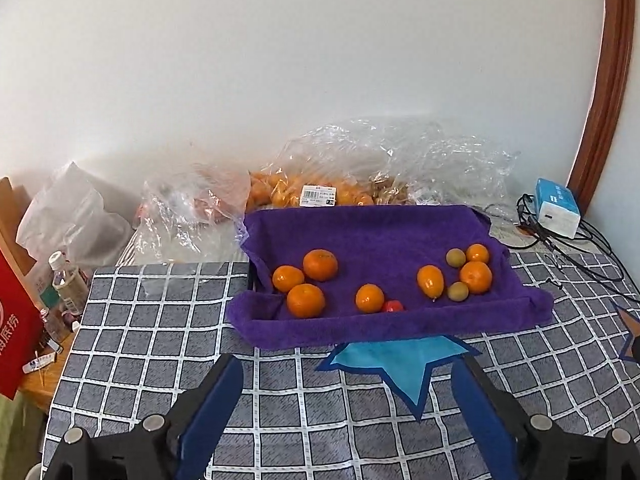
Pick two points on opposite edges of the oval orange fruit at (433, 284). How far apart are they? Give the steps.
Physical size ≈ 4.0 cm
Edges: (422, 267), (440, 295)
Apparent size = √((440 - 422)² + (295 - 267)²) = 33 px
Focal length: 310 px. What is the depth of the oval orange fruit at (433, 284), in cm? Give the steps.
Distance from the camera = focal length × physical size / apparent size = 310 × 4.0 / 33 = 37.6 cm
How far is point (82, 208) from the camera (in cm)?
39.9
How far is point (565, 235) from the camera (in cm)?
50.6
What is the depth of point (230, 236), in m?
0.401
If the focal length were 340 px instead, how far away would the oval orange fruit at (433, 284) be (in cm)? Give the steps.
Distance from the camera = focal length × physical size / apparent size = 340 × 4.0 / 33 = 41.2 cm
